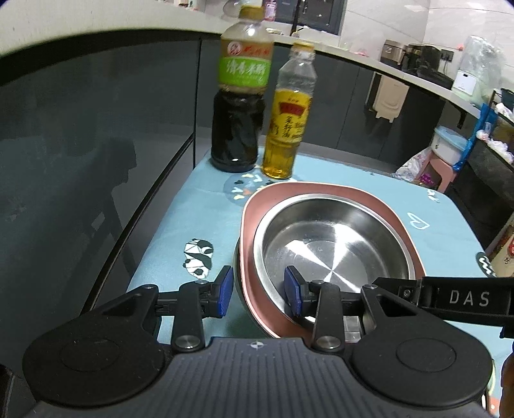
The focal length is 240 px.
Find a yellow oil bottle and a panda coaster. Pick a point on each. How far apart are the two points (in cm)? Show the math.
Yellow oil bottle: at (288, 119), depth ≈ 32.1 cm
Panda coaster: at (198, 257), depth ≈ 25.2 cm
Offset in the image plane ≈ 21.0 cm
Depth offset = 32.1 - 25.2 = 6.9 cm
Distance = √(offset in the image plane² + depth offset²) = √(21.0² + 6.9²) = 22.1 cm
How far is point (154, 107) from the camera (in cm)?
40.6
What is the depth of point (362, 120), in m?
1.385
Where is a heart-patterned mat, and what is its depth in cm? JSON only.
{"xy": [240, 188], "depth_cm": 35.6}
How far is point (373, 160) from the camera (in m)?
1.573
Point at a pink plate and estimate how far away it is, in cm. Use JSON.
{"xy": [249, 222], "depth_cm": 16.9}
